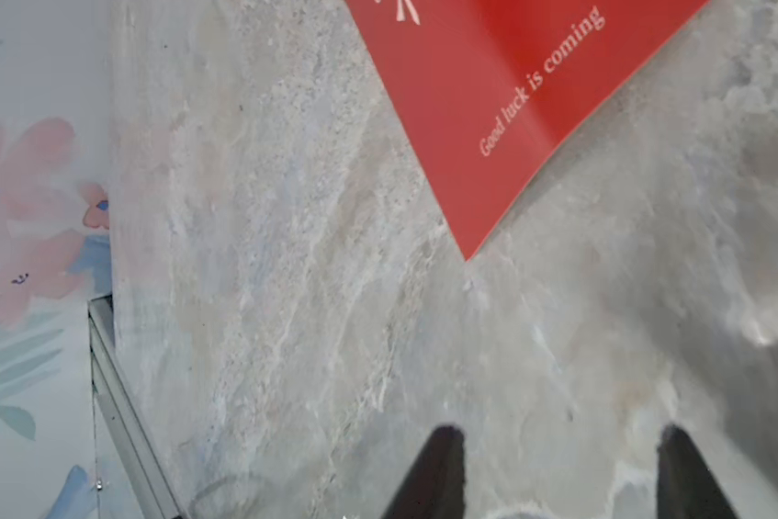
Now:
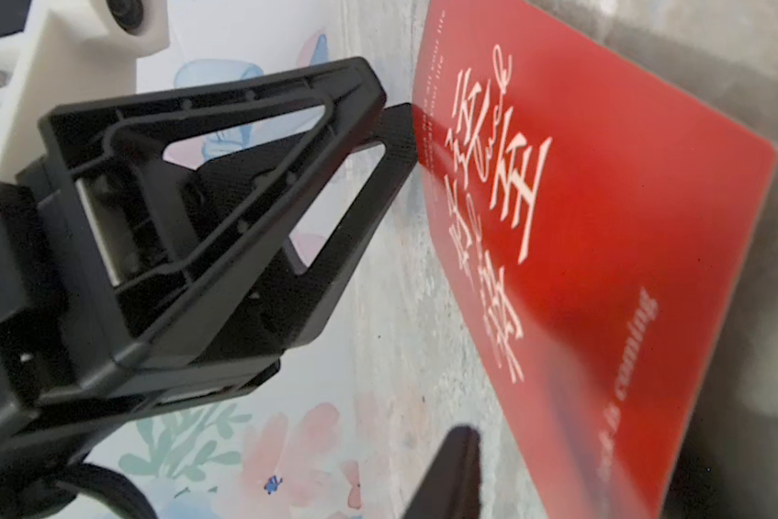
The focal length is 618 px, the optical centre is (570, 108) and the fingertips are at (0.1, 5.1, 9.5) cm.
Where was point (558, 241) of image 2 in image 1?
out of view
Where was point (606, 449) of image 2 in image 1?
[519, 98]
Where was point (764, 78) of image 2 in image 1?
out of view
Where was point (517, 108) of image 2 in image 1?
out of view
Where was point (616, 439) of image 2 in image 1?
[533, 96]
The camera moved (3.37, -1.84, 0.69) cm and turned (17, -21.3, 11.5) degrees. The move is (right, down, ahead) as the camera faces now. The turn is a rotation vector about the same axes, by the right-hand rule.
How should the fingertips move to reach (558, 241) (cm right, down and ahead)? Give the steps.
Match in image 1: out of view, so can't triangulate
Depth by eye ~ 10.3 cm
Right of the camera = (x - centre x) * depth / focal length = (558 - 570) * 10.3 / 618 = -0.2 cm
Down from the camera = (y - centre y) * depth / focal length = (241 - 108) * 10.3 / 618 = 2.2 cm
From the fingertips = (right, down, depth) - fingertips = (-0.2, 2.2, 10.3) - (0.1, 5.1, 9.5) = (-0.3, -2.9, 0.8) cm
Is that point where the fingertips would close? no
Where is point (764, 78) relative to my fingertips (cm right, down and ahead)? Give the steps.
Match in image 1: out of view, so can't triangulate
Depth by eye ~ 7.6 cm
Right of the camera = (x - centre x) * depth / focal length = (764 - 570) * 7.6 / 618 = 2.4 cm
Down from the camera = (y - centre y) * depth / focal length = (78 - 108) * 7.6 / 618 = -0.4 cm
From the fingertips = (right, down, depth) - fingertips = (2.4, -0.4, 7.6) - (0.1, 5.1, 9.5) = (2.3, -5.5, -1.9) cm
Is that point where the fingertips would close? no
